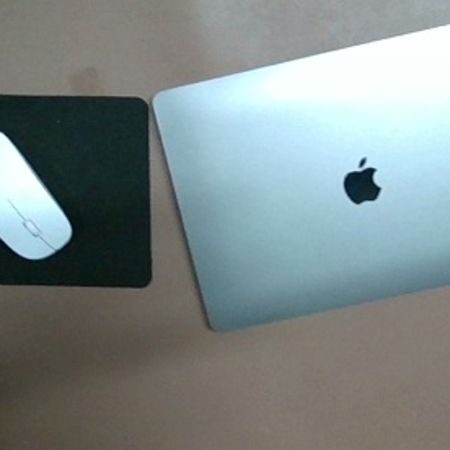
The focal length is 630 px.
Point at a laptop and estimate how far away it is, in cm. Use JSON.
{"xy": [372, 172], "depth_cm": 52.6}
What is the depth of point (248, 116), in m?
0.512
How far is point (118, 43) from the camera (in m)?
0.501
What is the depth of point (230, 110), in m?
0.510
